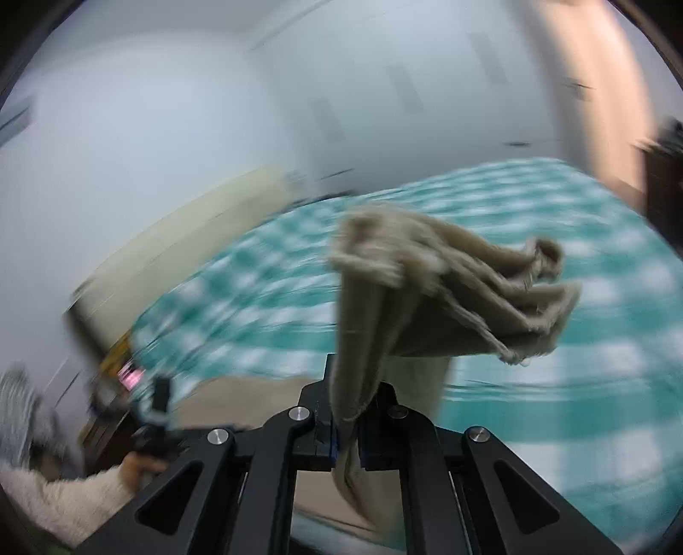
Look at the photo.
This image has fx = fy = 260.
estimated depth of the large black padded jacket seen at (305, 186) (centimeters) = No large black padded jacket in view.
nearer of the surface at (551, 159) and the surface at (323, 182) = surface at (551, 159)
